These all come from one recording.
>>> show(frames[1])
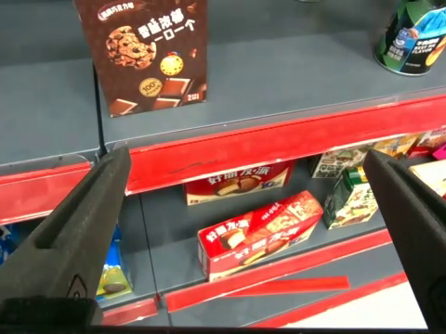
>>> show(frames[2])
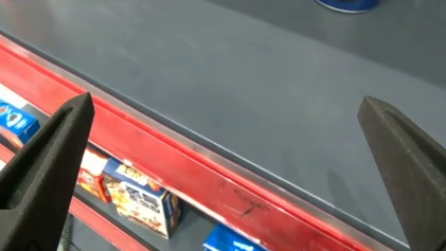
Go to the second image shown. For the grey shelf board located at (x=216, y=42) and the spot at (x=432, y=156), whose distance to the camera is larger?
The grey shelf board located at (x=216, y=42).
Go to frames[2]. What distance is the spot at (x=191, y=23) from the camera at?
0.319 m.
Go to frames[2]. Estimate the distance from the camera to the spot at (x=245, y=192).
0.251 m.
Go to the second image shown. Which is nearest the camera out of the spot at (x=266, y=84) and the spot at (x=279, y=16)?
The spot at (x=266, y=84).
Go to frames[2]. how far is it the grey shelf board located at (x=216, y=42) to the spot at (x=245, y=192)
0.136 m.
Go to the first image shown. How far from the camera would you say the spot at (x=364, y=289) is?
1.017 m.
